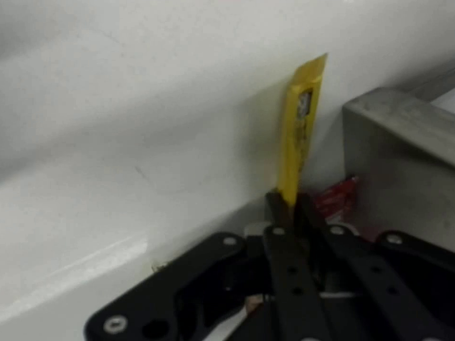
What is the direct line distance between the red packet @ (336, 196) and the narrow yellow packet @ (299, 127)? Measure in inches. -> 2.3 inches.
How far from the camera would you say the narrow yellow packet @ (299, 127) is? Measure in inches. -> 5.9 inches.
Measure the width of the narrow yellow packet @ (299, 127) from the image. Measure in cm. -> 1.5 centimeters.
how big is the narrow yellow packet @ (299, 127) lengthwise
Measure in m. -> 0.061 meters.
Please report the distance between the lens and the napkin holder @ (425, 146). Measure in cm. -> 13.3 centimeters.
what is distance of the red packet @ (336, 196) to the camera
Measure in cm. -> 18.9 centimeters.
